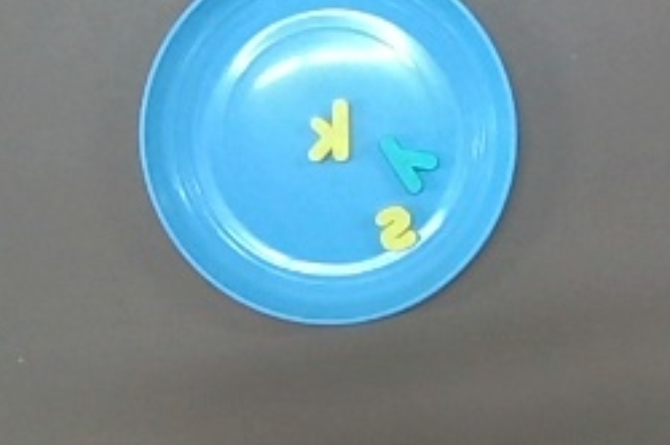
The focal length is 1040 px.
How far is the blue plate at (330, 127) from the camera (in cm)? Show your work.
Actual span ~ 19.8 cm
Opposite edges: (195, 2), (462, 269)
Span in the image = sqrt((462 - 195)**2 + (269 - 2)**2) = 378 px
Depth = focal length * actual span / span in the image = 1040 * 19.8 / 378 = 54.5 cm
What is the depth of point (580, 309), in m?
0.57
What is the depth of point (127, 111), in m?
0.57
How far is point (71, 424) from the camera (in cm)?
58.4
